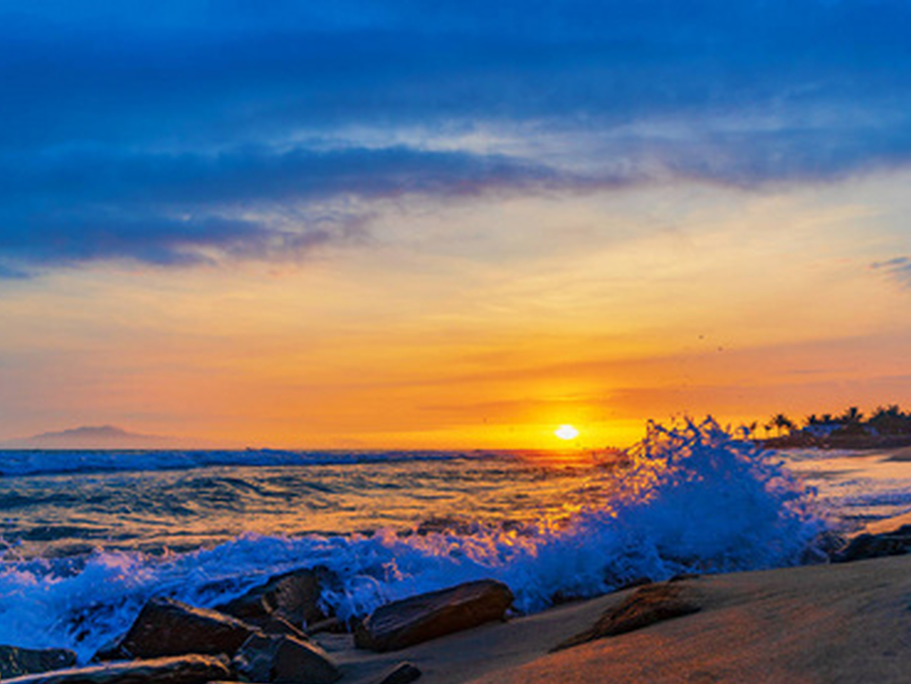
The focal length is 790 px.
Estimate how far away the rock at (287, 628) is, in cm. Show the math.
Edges: (260, 626), (306, 634)
True size ≈ 39.8 cm
Apparent size = √((306 − 260)² + (634 − 626)²) = 47 px
Depth = focal length × true size ÷ apparent size = 790 × 39.8 ÷ 47 = 669.0 cm
